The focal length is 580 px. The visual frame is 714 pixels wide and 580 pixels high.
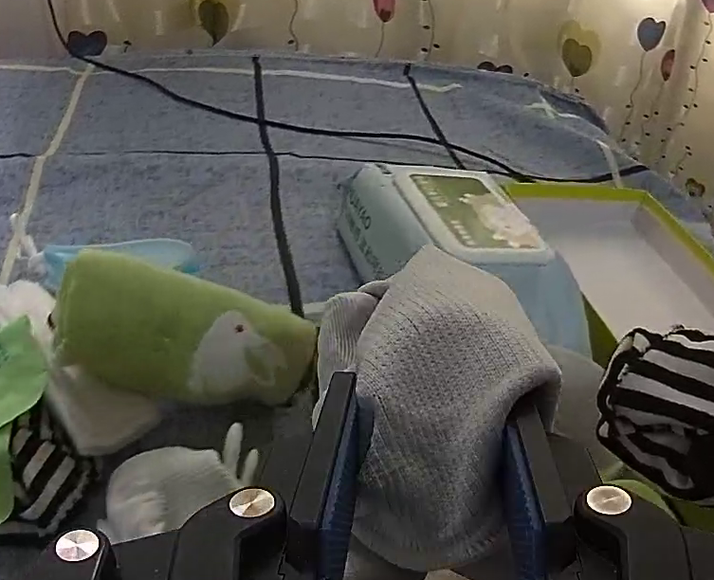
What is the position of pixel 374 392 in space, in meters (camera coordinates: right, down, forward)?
(0.003, 0.020, 0.113)

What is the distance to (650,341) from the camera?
0.165 m

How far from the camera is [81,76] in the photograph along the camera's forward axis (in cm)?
48.1

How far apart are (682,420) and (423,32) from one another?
0.624 meters

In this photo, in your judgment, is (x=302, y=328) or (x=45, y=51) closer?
(x=302, y=328)

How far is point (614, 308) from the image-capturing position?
37.3 centimetres

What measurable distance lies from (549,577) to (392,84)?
567 mm

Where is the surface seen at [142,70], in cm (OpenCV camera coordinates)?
(-21.0, -20.5, 50.5)

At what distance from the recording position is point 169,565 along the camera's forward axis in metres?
0.075

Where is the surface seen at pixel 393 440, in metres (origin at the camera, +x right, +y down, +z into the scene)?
(0.007, 0.029, 0.109)

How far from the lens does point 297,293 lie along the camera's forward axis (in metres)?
0.330

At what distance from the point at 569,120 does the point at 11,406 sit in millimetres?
613

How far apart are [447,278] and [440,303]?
0.013m

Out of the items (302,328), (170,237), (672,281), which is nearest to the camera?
(302,328)

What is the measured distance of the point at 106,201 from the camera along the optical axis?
355 mm

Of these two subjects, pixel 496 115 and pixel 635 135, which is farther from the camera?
pixel 635 135

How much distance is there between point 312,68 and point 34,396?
1.510ft

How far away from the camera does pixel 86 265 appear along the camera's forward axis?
206 mm

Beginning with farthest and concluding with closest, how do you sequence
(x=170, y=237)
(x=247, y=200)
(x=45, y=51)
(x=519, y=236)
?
(x=45, y=51) → (x=247, y=200) → (x=170, y=237) → (x=519, y=236)

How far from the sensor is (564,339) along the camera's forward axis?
280 millimetres

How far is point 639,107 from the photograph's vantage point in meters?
0.726

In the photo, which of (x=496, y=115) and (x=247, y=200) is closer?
(x=247, y=200)

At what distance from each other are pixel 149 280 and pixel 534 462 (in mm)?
174
